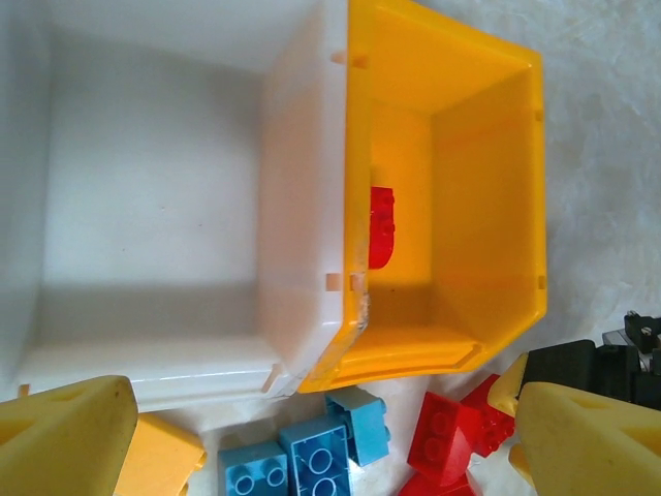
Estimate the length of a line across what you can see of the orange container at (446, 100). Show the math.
Actual size ≈ 18.1 cm
Edge pixels: (419, 373), (461, 24)
Apparent size = √((461 - 419)² + (373 - 24)²) = 352 px
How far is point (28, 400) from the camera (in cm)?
7.7
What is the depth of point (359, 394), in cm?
22.9
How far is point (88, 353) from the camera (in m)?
0.163
